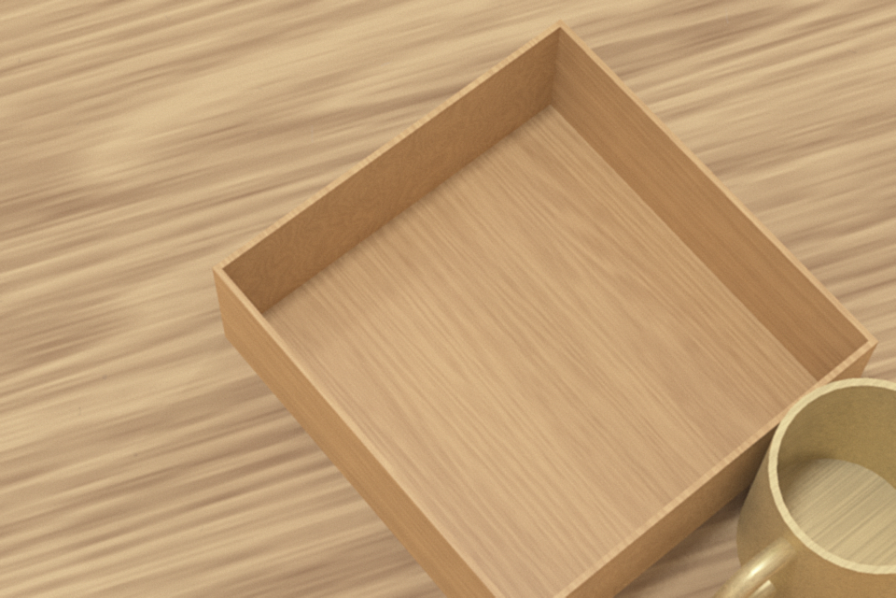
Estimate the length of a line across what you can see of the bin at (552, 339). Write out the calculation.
Actual size ≈ 20.0 cm
Opposite edges: (385, 144), (705, 519)
Size in pixels = sqrt((705 - 385)^2 + (519 - 144)^2) = 493 px
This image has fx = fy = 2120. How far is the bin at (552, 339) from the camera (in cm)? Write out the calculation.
Depth = focal length * actual size / size in pixels = 2120 * 20.0 / 493 = 86.0 cm
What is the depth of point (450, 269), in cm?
91.8
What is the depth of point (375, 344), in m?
0.90
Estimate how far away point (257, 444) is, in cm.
88.6
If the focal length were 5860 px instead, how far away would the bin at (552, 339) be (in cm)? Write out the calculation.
Depth = focal length * actual size / size in pixels = 5860 * 20.0 / 493 = 237.7 cm
